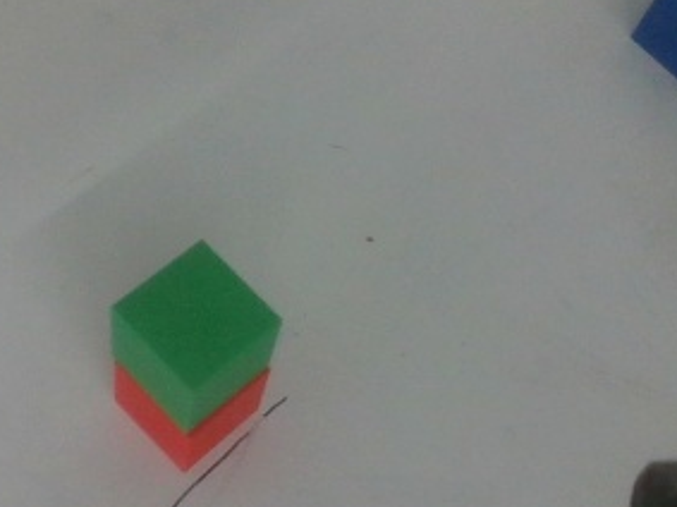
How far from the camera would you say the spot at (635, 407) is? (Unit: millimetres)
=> It's 567 mm away.
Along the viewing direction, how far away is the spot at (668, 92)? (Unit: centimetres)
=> It's about 68.3 cm away.
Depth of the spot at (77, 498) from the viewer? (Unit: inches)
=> Depth: 19.7 in.
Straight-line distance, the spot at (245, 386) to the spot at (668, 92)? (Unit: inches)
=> Close to 14.3 in.
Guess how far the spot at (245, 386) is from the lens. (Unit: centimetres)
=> That's 46.1 cm.
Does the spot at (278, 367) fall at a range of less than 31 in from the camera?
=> yes
